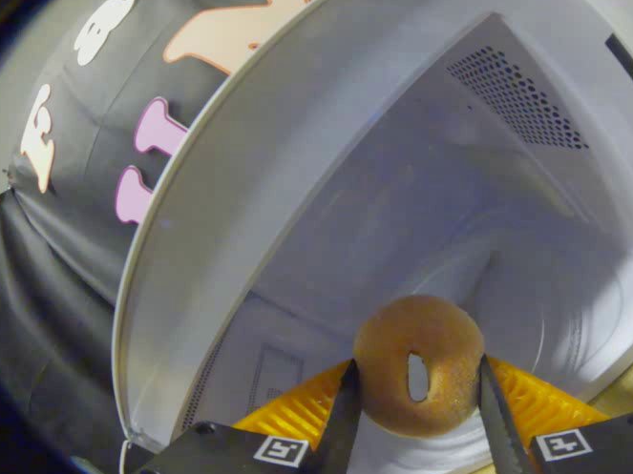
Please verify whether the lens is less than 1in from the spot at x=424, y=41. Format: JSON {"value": false}
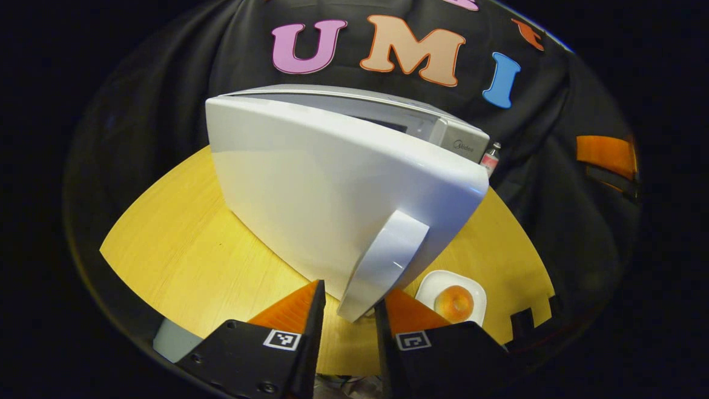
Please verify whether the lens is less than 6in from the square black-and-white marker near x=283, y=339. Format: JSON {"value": true}
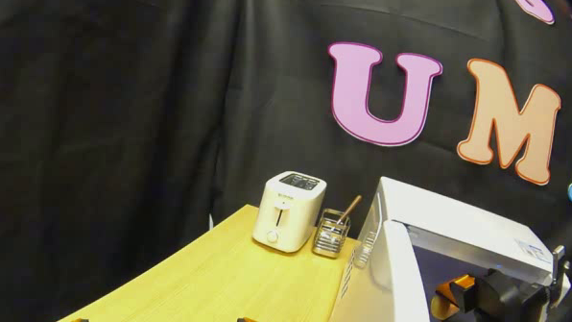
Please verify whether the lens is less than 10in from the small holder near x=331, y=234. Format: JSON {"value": false}
